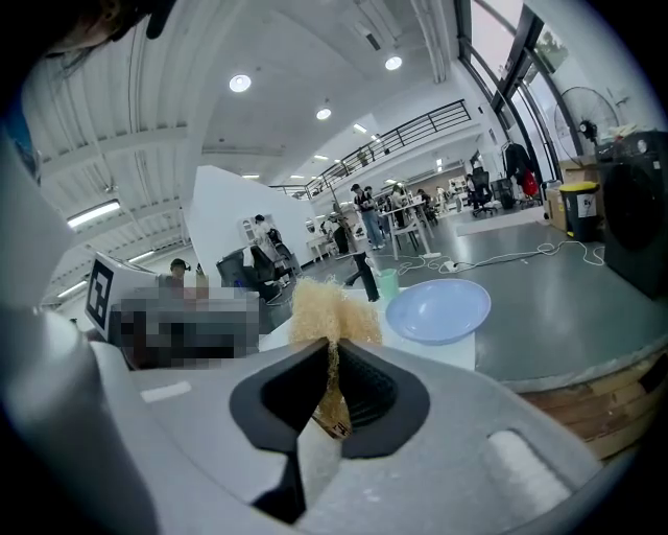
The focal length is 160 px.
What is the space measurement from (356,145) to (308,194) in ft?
8.972

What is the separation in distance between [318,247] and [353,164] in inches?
135.94

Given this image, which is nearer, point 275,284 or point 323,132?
point 275,284

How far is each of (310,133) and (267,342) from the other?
6262mm

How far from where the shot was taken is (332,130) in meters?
4.604

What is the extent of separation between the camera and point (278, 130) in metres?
4.135

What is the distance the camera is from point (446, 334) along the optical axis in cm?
25.2

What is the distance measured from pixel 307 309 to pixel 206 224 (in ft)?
12.558

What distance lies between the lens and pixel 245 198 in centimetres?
379.3

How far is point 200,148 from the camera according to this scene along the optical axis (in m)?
1.413

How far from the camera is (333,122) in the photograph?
4.330 meters

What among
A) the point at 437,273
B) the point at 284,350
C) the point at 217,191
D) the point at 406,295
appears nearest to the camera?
the point at 284,350

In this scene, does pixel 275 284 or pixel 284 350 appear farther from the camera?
pixel 275 284

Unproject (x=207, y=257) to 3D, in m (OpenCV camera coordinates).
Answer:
(-2.464, -0.081, 2.660)

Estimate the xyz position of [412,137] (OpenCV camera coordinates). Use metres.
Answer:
(2.543, -3.903, 3.891)

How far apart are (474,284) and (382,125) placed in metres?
6.306

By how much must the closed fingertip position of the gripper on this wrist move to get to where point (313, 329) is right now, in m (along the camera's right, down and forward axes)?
(-0.006, -0.004, 0.001)

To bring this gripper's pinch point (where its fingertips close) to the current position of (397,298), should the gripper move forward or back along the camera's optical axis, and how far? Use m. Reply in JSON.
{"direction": "forward", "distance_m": 0.328}

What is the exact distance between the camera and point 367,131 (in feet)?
15.086

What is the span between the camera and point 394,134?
4.245 meters

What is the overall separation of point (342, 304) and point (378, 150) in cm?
627.8

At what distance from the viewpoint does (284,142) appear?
467.3cm

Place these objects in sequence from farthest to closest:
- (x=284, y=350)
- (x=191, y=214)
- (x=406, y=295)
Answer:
(x=191, y=214)
(x=406, y=295)
(x=284, y=350)

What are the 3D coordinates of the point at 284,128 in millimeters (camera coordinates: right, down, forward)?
(-1536, -4342, 4125)

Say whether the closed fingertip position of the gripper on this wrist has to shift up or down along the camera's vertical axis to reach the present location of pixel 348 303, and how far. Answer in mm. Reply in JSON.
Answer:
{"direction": "up", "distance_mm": 22}

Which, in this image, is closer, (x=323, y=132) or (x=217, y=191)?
(x=217, y=191)

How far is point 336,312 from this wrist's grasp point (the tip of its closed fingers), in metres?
0.020
